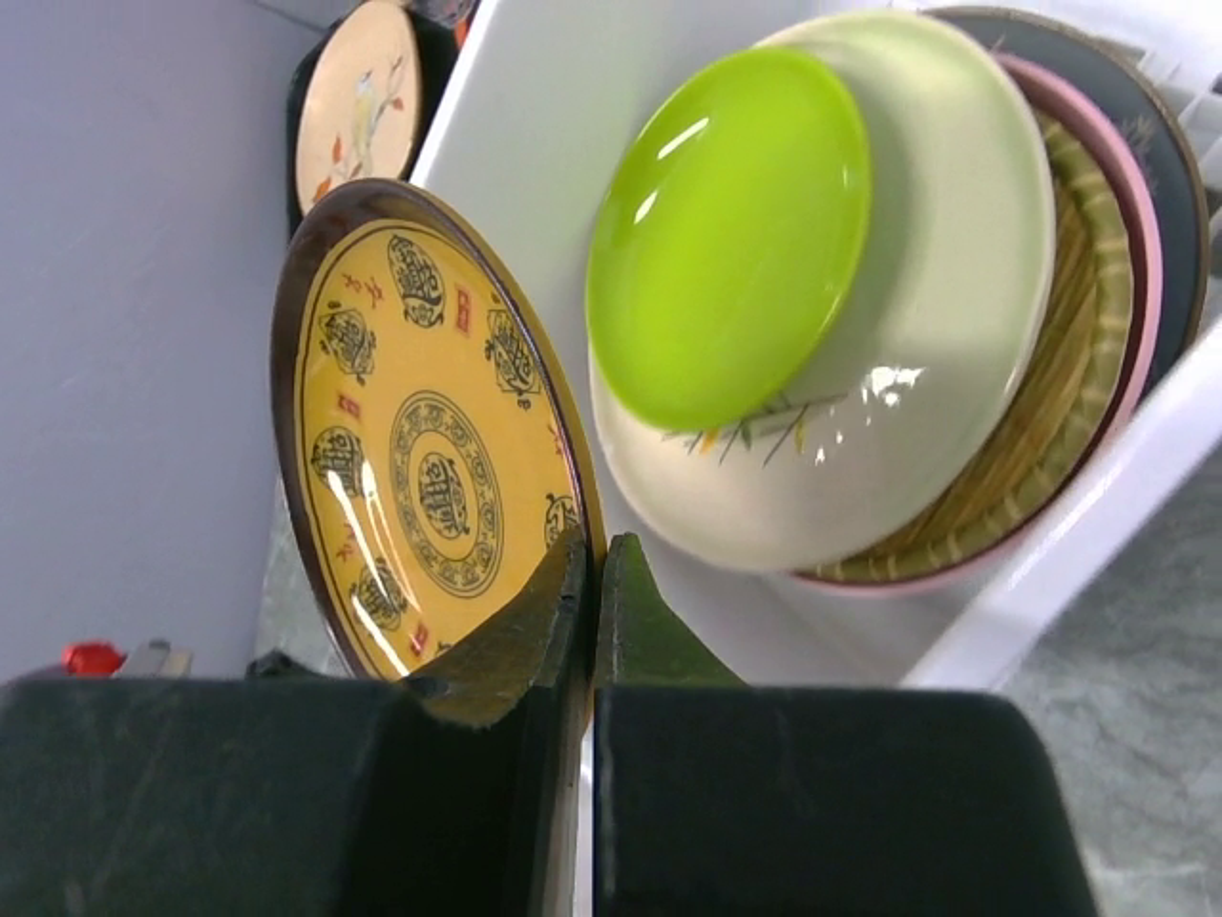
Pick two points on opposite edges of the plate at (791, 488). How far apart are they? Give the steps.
True size ≈ 19.5 cm
Opposite edges: (708, 560), (979, 51)
Apparent size = sqrt((979 - 708)^2 + (560 - 51)^2) = 577 px
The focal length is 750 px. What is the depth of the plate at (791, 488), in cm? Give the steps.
Depth = focal length * true size / apparent size = 750 * 19.5 / 577 = 25.3 cm
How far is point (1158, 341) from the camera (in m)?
0.217
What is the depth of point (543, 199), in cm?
33.9
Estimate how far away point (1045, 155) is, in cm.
21.6
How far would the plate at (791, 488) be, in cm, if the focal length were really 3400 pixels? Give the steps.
Depth = focal length * true size / apparent size = 3400 * 19.5 / 577 = 114.9 cm
